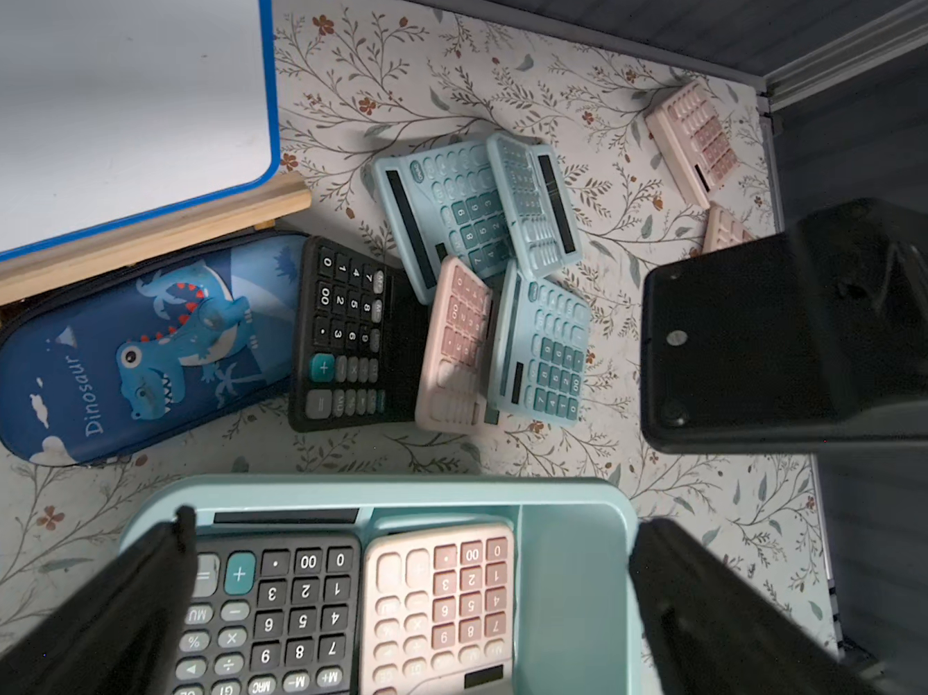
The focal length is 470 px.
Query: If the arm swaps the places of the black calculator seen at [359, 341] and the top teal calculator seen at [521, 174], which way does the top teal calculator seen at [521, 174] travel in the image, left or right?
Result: left
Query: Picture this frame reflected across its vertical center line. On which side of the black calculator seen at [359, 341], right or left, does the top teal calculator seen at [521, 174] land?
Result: left
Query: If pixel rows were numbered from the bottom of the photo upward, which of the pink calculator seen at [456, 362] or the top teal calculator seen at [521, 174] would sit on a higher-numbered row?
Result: the top teal calculator
